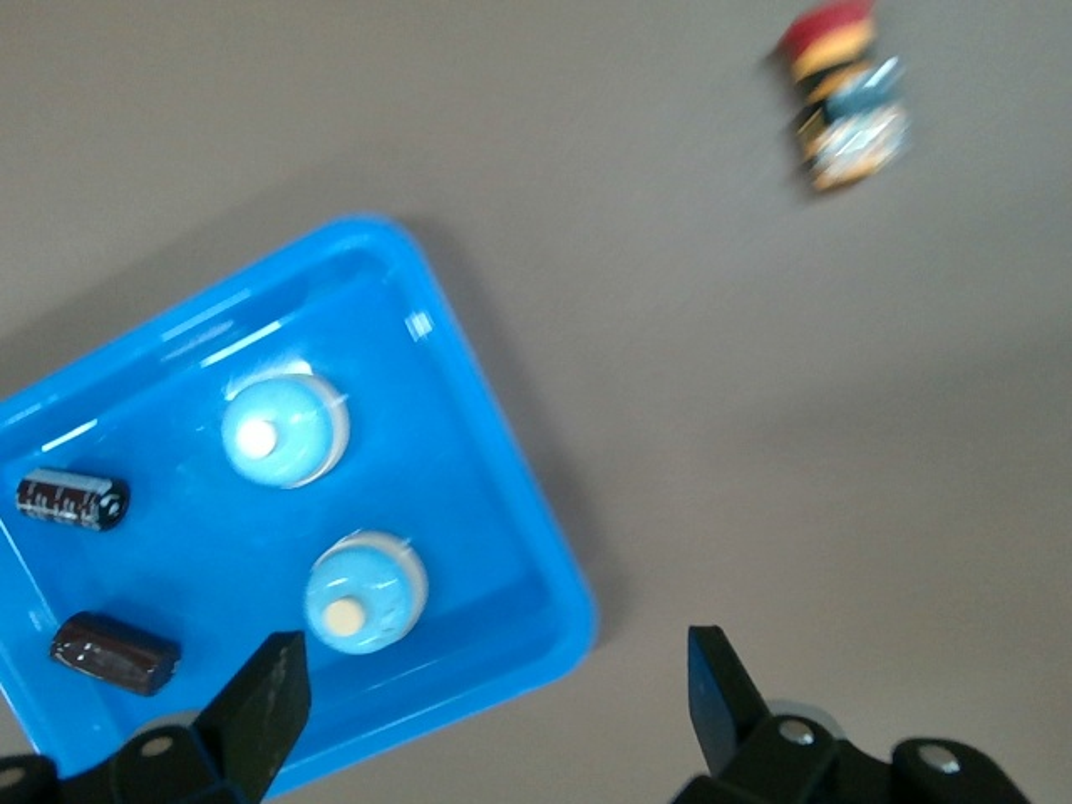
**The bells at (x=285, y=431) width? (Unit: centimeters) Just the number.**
6.4

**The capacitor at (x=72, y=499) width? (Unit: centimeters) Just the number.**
2.6

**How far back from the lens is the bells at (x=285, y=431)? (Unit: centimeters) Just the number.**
32.8

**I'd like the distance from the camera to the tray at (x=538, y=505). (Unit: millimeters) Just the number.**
329

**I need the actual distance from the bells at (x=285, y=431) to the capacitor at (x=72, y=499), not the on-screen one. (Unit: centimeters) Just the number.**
13.5

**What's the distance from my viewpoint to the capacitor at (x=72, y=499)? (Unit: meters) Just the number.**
0.352

